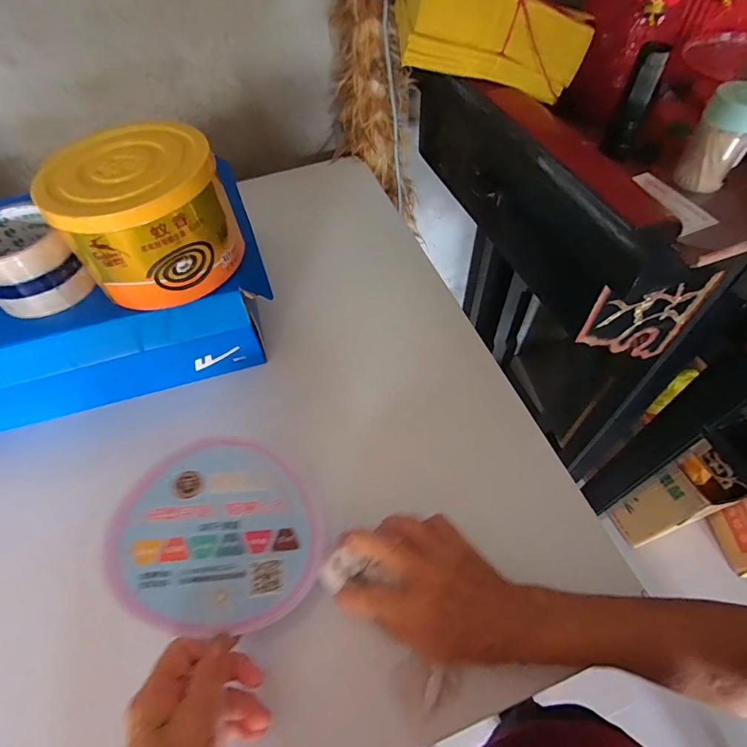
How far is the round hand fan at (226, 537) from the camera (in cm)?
35.5
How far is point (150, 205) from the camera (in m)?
0.332
